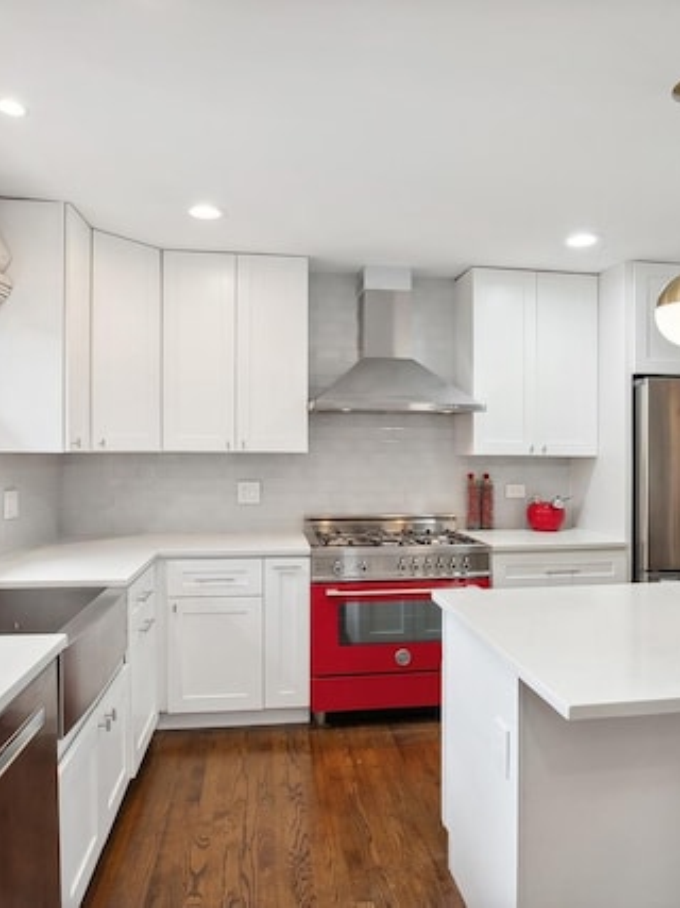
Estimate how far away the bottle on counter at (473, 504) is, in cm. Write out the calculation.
Edges: (472, 472), (472, 530)
Actual size ≈ 35.5 cm
Size in pixels = 530 − 472 = 58 px
Focal length ≈ 620 px
Distance = focal length × actual size ÷ size in pixels = 620 × 35.5 ÷ 58 = 379.5 cm
